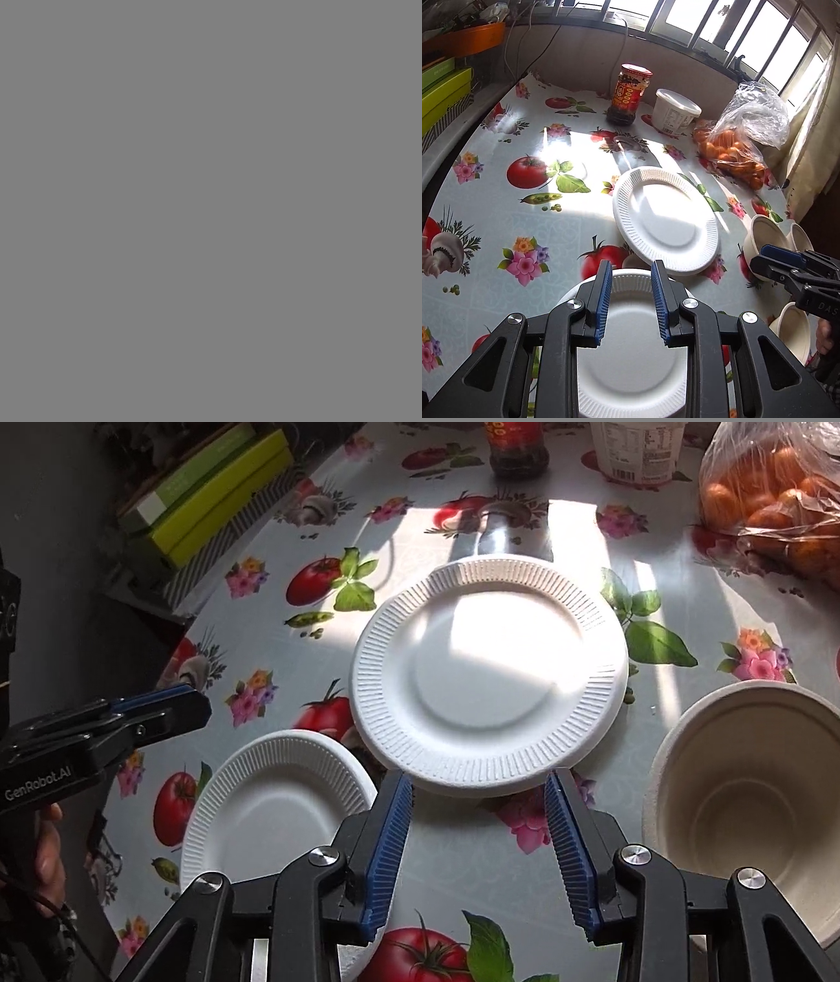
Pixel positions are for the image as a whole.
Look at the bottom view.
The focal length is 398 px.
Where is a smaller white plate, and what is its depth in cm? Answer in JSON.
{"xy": [276, 814], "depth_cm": 22.9}
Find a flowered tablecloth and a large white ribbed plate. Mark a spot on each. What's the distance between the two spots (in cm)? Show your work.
Flowered tablecloth: pixel (541, 884), depth ≈ 17.8 cm
Large white ribbed plate: pixel (489, 677), depth ≈ 25.3 cm
Offset across the image ≈ 10.6 cm
Depth offset = 25.3 − 17.8 = 7.5 cm
Distance = √(offset across the image² + depth offset²) = √(10.6² + 7.5²) = 13.0 cm
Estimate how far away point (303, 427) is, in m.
0.564
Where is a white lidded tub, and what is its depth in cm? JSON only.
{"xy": [637, 432], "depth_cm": 29.7}
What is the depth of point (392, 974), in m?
0.162
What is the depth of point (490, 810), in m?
0.206
